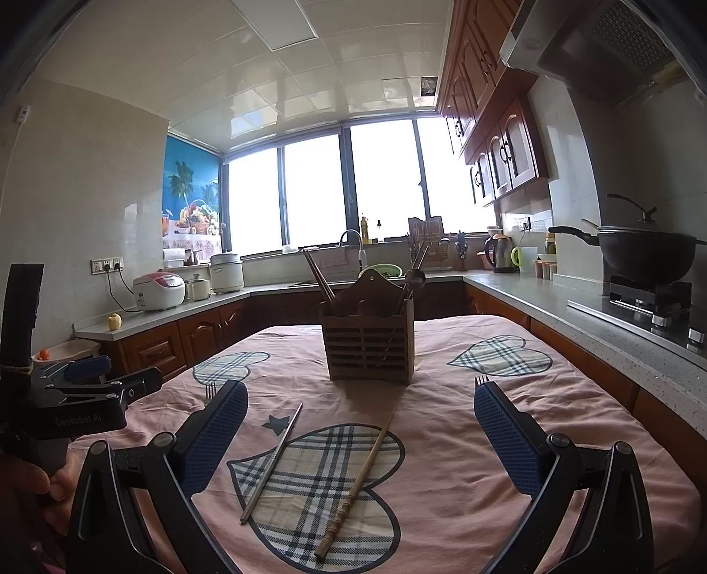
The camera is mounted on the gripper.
**Question:** Say how far pixel (245, 158) is from pixel (233, 165). I need it in m. Tell me briefly.
**Answer:** Around 0.16 m, point to point.

**Question:** Estimate depth: pixel (459, 251). I need it in m. Tell me briefly.
**Answer:** Maybe 2.00 m.

**Question:** depth from camera for pixel (248, 193)
I need it in m. Tell me briefly.
**Answer:** I'd say 2.55 m.

**Question:** how far apart pixel (459, 251) and pixel (350, 232)
I need it in m. Tell me briefly.
**Answer:** 0.92 m or so.

